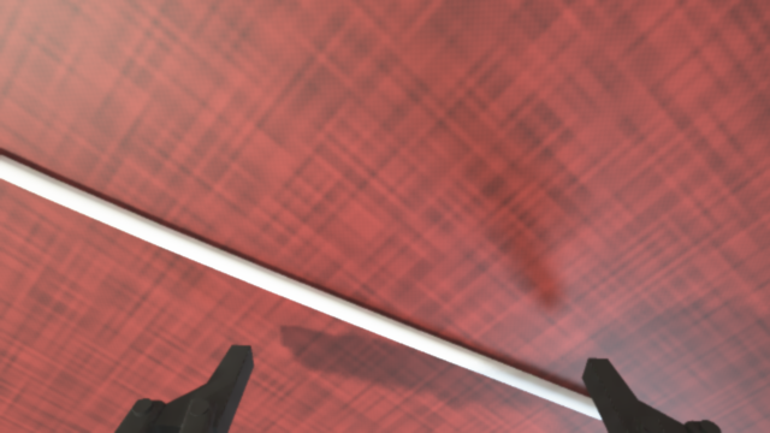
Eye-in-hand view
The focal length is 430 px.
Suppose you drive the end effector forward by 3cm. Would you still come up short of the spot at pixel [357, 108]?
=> No.
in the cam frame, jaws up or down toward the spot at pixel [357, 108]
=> up
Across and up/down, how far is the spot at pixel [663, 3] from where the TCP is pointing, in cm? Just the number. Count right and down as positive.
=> 5.7, -10.3
